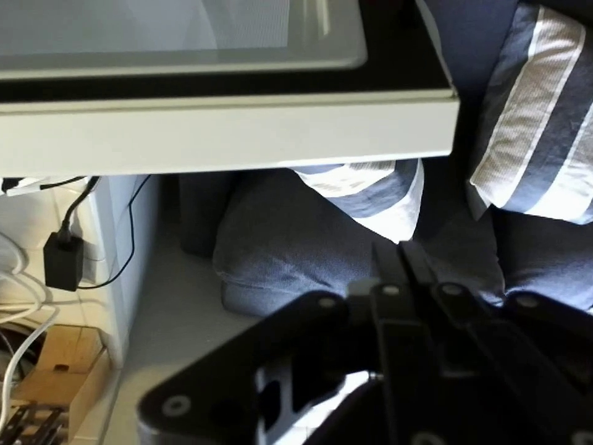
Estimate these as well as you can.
Input: In the actual world, the microwave door at 179,139 is how far from the spot at pixel 508,31?
A) 636 mm
B) 1447 mm
C) 959 mm
D) 2182 mm
Output: C
Input: What depth would a depth sensor at the camera report for the striped pillow at 369,198?
A) 548 mm
B) 841 mm
Output: B
Input: Work out how far the striped pillow at 369,198 is from the spot at pixel 388,169.
A) 371 mm
B) 170 mm
C) 78 mm
Output: C
Input: How much farther into the scene does the spot at pixel 508,31 lie than the microwave door at 179,139?
A) 478 mm
B) 734 mm
Output: B
